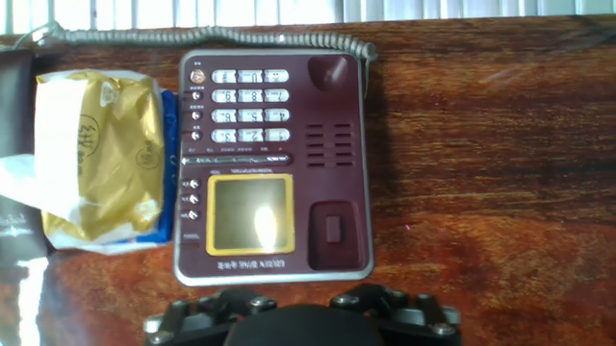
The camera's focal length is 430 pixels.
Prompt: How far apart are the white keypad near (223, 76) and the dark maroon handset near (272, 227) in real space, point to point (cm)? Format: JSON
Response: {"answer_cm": 14.1}

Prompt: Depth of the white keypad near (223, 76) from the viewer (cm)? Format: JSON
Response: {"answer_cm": 38.7}

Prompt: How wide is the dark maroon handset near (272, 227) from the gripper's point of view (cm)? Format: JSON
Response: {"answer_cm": 15.8}

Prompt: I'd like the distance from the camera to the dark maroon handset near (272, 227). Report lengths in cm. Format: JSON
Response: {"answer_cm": 36.0}

